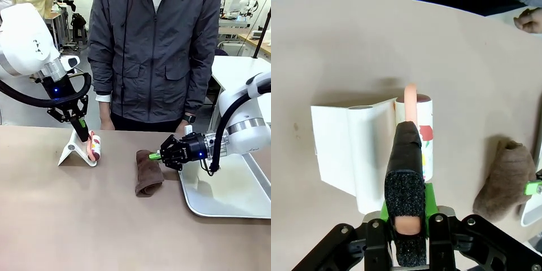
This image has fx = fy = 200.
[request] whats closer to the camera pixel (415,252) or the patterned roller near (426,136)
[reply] pixel (415,252)
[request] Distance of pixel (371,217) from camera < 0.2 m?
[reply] yes
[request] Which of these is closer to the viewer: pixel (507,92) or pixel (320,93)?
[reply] pixel (320,93)
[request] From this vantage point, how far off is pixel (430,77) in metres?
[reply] 0.28
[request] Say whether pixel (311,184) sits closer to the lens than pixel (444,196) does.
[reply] yes
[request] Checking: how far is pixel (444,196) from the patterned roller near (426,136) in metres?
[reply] 0.17
